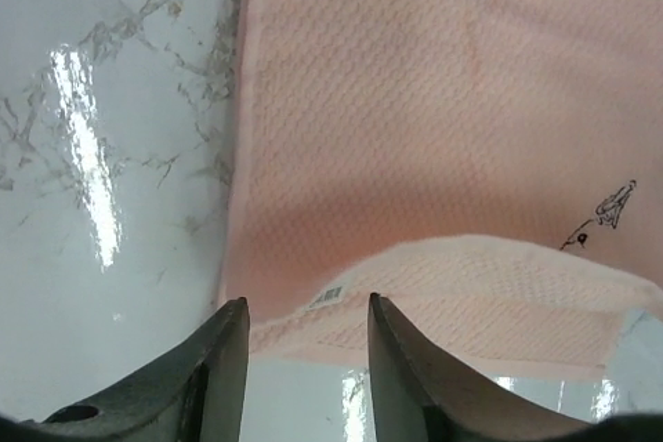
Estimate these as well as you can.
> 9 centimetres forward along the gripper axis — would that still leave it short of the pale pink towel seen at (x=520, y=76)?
yes
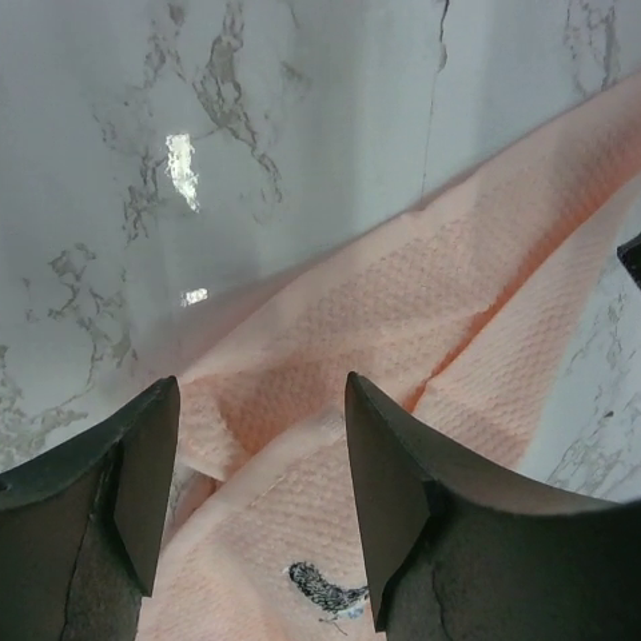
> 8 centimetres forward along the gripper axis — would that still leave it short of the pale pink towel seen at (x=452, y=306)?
no
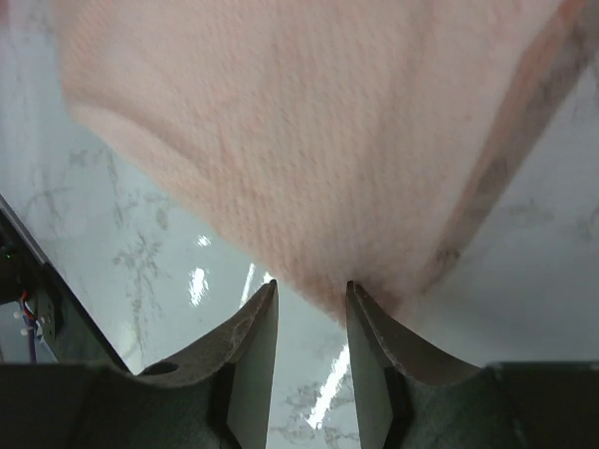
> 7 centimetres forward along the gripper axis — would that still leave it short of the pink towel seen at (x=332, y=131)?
no
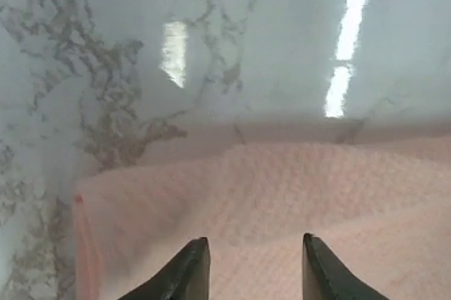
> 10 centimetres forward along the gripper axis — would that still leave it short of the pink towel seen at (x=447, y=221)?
no
